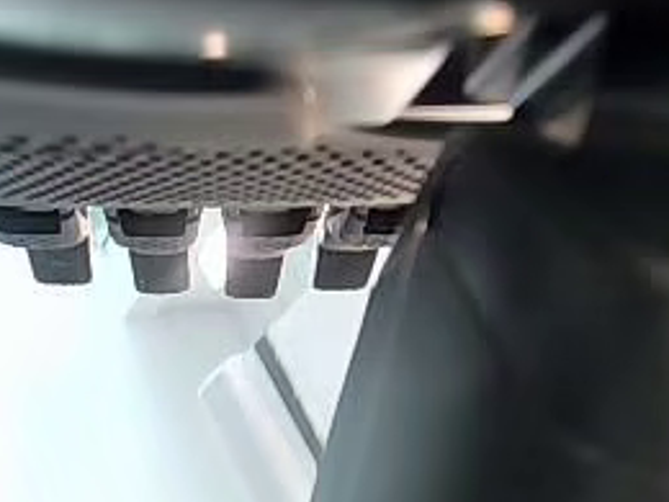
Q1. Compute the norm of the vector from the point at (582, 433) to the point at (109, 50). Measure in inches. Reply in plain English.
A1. Between the point at (582, 433) and the point at (109, 50), the distance is 1.5 in.

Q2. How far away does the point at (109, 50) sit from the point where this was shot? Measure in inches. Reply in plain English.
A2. Relative to the camera, the point at (109, 50) sits at a depth of 1.9 in.

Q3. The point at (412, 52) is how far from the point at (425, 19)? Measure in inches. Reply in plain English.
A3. The straight-line distance between the point at (425, 19) and the point at (412, 52) is 0.1 in.

